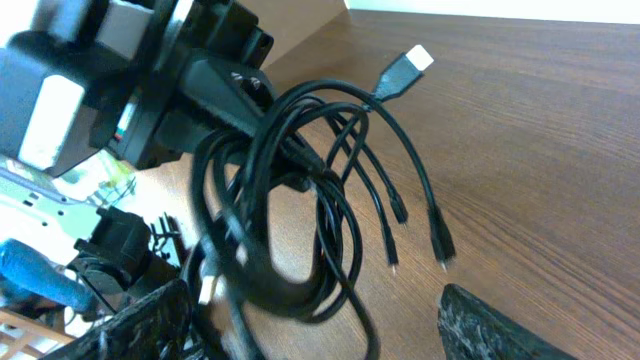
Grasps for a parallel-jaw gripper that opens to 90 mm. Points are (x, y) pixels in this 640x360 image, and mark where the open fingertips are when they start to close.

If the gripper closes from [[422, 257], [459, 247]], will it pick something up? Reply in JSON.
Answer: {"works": false, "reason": "off_balance"}

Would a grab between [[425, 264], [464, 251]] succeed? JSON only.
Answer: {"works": false, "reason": "off_balance"}

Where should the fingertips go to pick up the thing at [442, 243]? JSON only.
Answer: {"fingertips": [[393, 158], [418, 150]]}

